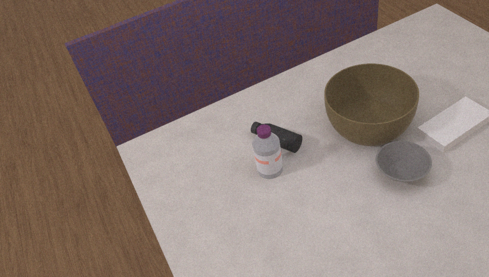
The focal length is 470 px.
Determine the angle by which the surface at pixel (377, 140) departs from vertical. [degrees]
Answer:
18
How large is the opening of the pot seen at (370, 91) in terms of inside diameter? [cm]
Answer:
20
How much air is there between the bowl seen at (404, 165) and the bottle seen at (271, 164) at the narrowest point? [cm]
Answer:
20
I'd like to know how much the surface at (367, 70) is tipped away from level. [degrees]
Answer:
88
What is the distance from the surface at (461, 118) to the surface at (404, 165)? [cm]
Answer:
19
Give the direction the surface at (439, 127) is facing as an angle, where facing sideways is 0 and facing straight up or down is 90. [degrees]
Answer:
90
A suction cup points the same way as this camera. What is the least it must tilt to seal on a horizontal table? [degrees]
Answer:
45
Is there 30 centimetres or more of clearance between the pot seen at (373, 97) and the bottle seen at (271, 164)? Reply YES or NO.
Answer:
NO
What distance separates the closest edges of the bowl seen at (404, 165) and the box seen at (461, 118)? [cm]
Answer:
5
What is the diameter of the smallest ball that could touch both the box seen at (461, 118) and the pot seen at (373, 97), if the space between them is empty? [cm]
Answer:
2
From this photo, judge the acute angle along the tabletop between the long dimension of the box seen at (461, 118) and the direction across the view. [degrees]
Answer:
33
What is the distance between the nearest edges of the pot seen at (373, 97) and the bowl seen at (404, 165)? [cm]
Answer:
1
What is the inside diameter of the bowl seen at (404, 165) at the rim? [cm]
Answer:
11
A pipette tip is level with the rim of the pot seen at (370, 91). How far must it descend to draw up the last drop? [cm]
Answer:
9
